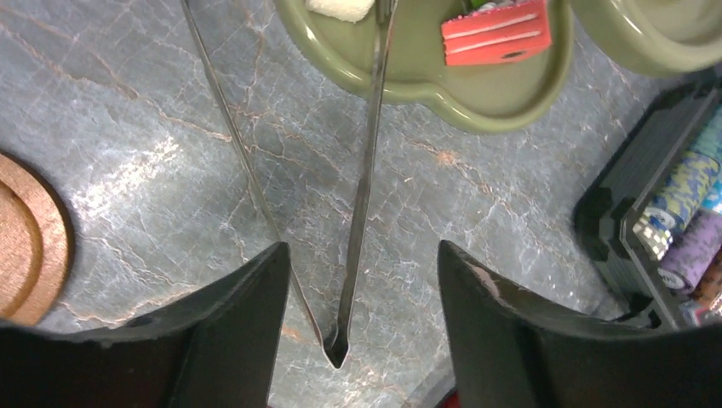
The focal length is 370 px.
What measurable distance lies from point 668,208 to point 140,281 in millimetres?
390

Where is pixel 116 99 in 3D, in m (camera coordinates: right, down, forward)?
(-0.133, -0.056, 0.194)

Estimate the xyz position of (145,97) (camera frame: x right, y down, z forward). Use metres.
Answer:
(-0.121, -0.059, 0.199)

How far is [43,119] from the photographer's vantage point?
0.182 metres

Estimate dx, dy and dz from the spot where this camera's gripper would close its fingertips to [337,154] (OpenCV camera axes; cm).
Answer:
(-1.7, -5.2, 9.6)

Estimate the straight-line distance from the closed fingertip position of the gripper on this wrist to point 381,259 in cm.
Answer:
11.7

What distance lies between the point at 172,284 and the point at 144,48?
0.131 m

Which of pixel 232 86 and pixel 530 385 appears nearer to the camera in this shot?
pixel 530 385

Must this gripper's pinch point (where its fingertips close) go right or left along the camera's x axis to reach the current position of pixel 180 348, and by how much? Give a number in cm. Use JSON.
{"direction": "left", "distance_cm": 3.0}

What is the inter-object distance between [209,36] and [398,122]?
13.0 cm

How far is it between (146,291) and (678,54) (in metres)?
0.286

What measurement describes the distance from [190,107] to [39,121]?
0.069m

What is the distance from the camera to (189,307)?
8.4 centimetres

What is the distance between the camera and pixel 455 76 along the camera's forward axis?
0.891ft

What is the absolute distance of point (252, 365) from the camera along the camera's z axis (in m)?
0.100

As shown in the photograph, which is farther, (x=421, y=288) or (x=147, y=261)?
(x=421, y=288)

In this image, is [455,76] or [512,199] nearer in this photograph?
[455,76]

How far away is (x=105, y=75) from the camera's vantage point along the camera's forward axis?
0.191 meters

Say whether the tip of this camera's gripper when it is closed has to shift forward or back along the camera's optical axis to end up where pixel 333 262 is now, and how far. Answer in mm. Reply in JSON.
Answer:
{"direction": "forward", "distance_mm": 100}

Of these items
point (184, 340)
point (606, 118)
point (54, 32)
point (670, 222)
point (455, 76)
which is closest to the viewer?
point (184, 340)

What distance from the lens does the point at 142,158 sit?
20.0cm

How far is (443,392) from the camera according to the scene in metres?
0.294

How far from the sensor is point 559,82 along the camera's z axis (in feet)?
1.004

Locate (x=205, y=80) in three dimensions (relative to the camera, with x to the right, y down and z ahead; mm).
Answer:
(-93, -72, 210)

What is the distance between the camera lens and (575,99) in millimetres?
335

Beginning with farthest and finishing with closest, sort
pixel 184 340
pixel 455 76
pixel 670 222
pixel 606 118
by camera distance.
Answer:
pixel 606 118
pixel 670 222
pixel 455 76
pixel 184 340

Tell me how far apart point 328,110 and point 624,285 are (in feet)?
1.018
